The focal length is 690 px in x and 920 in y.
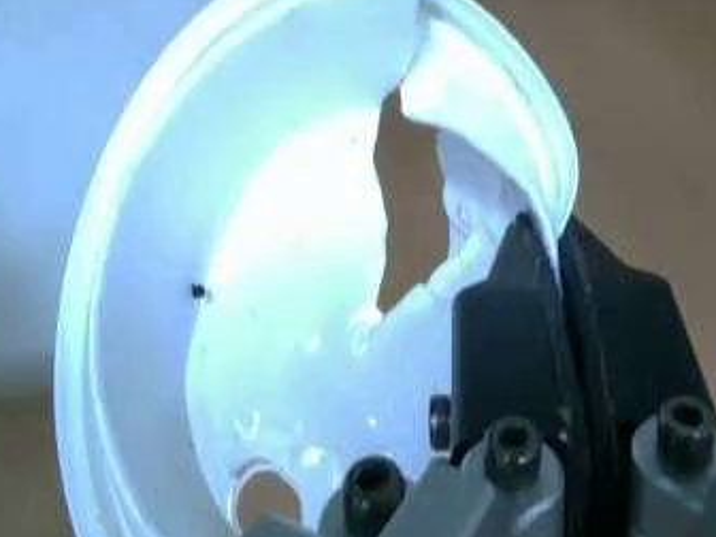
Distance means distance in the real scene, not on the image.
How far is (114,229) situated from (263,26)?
0.05m

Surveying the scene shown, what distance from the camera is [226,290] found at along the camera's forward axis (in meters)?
0.17

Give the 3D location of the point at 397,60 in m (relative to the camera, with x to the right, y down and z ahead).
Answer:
(0.010, -0.037, 0.163)

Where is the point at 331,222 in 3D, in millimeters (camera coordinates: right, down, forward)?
(-6, -8, 171)

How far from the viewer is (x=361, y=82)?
0.17 m

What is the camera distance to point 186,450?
0.17 metres

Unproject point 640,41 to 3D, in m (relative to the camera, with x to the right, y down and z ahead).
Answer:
(0.155, -0.094, 0.357)

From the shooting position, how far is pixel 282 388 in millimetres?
170

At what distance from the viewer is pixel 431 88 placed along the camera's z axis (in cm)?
16.0

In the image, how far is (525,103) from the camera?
0.489 feet

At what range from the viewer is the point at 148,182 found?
0.16 meters

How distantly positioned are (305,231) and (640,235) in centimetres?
19.1

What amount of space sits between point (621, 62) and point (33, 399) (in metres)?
0.32

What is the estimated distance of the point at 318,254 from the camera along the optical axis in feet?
0.56

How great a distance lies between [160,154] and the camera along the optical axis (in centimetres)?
16.5
